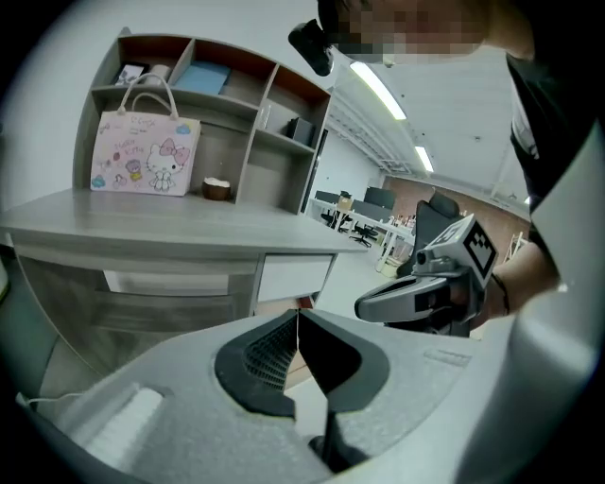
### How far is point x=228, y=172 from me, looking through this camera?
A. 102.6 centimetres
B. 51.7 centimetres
B.

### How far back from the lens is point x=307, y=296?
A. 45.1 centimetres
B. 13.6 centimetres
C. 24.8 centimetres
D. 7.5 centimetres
A.

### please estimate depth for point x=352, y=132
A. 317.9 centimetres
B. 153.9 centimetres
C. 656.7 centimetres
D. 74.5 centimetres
A.

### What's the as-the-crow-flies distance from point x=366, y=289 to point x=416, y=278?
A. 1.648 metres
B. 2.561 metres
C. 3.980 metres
A.

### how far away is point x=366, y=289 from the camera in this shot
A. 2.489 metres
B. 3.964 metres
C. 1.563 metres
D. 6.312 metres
C.

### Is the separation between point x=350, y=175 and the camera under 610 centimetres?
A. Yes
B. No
A.

